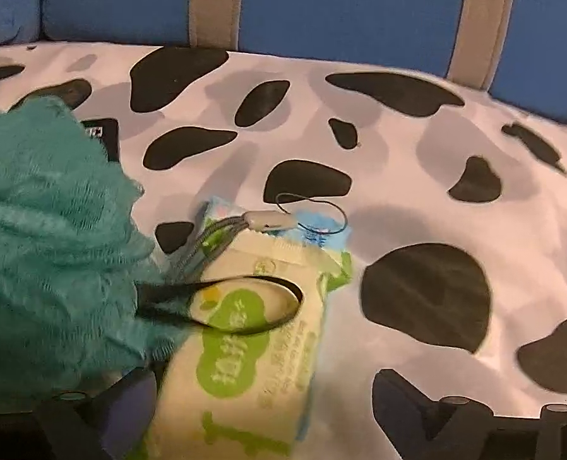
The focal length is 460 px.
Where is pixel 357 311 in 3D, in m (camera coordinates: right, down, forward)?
(0.034, 0.037, 0.215)

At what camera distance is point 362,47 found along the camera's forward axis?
1.219 ft

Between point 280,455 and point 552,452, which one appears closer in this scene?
point 552,452

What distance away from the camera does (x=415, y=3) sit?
345 mm

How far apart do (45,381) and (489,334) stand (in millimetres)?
194

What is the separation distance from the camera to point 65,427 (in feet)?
0.236

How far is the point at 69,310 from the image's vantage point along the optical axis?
0.446 ft

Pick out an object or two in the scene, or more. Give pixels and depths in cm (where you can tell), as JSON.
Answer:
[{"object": "teal mesh loofah", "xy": [15, 254]}, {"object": "green-and-white wipes pack", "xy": [249, 361], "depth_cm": 16.5}]

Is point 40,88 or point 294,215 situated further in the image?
point 40,88

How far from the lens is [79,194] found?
14.8cm

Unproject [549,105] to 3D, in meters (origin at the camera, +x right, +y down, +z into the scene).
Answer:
(0.243, -0.117, 0.375)

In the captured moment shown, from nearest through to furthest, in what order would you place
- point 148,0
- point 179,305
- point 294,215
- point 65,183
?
point 65,183 → point 179,305 → point 294,215 → point 148,0

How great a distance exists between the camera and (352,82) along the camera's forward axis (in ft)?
1.153

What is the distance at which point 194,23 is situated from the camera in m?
0.376

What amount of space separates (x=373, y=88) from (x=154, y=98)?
0.552ft

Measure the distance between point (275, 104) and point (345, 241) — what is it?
0.139 meters

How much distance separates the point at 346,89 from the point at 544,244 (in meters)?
0.181

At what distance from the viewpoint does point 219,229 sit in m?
0.202
